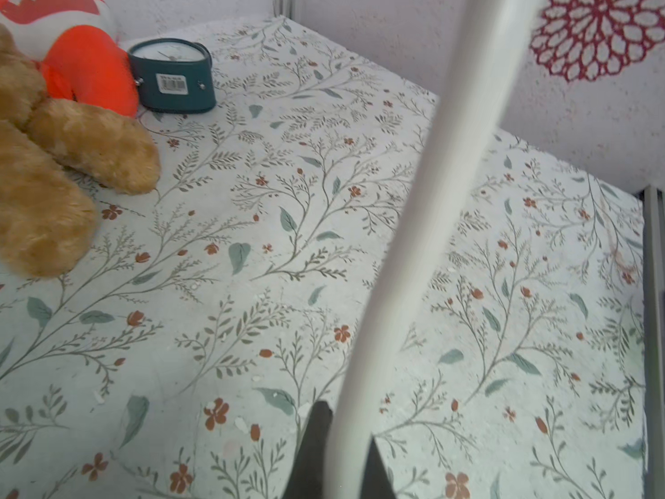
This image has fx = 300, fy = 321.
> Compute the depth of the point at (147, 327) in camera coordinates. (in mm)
235 mm
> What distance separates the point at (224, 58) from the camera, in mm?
476 mm
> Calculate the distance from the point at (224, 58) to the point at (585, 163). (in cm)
61.0 cm
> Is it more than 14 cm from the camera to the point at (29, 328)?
yes
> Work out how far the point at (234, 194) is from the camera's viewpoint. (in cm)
32.1 cm
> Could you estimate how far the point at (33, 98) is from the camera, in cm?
25.3 cm
